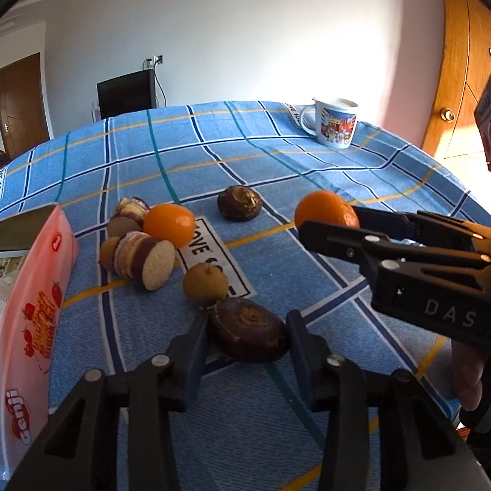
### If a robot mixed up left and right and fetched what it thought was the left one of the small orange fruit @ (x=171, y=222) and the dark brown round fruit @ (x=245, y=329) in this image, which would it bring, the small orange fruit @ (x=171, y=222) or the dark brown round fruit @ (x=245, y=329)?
the dark brown round fruit

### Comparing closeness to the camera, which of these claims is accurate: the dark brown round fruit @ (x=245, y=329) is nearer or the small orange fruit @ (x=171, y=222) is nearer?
the dark brown round fruit is nearer

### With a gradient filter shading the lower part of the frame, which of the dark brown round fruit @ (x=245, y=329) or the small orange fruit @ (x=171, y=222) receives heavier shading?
the dark brown round fruit

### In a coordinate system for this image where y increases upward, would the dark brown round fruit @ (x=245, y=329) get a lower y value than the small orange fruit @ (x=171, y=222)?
yes

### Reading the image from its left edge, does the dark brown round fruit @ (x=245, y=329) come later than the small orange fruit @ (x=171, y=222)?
yes

